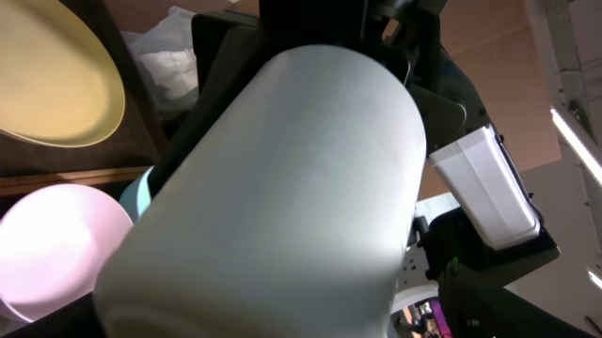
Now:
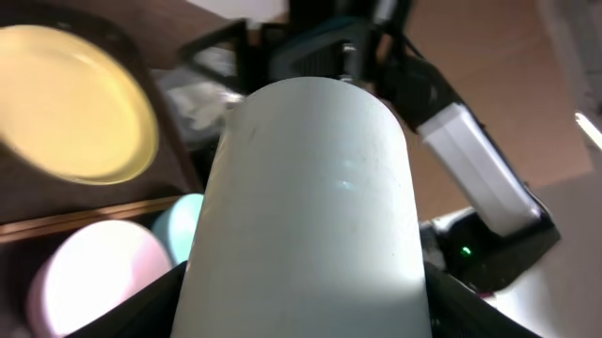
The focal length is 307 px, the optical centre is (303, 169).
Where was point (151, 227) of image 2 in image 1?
[119, 198]
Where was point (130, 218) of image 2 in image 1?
[94, 185]
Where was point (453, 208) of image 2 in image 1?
[433, 194]
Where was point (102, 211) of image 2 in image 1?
[62, 176]
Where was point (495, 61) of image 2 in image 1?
[477, 48]
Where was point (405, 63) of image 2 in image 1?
moved
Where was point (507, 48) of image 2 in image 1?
[489, 35]
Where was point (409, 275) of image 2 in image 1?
moved
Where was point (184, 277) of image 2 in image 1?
on the gripper
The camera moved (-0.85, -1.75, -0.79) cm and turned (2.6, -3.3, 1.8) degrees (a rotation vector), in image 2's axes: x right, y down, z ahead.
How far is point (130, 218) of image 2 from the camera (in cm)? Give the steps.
Match in image 1: (94, 185)
Lens distortion: small
Corrected for the turn = (94, 185) rotated by (-2.6, 3.3, -1.8) degrees = (119, 204)
Disparity in y = 204 - 218 = -14 px
Pixels from centre = 204 - 169 = 35 px
Depth = (focal length * move down - pixels from centre * move ahead) / disparity = (307 * (-1.75) - 35 * (-0.79)) / (-14) = (-537.25 - (-27.65)) / (-14) = -509.6 / (-14) = 36.4 cm
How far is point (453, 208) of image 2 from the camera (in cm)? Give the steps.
Match in image 1: (433, 194)
Lens distortion: small
Corrected for the turn = (433, 194) rotated by (-2.6, 3.3, -1.8) degrees = (456, 204)
Disparity in y = 204 - 208 = -4 px, too small to triangulate
Depth by eye ~ 97.7 cm
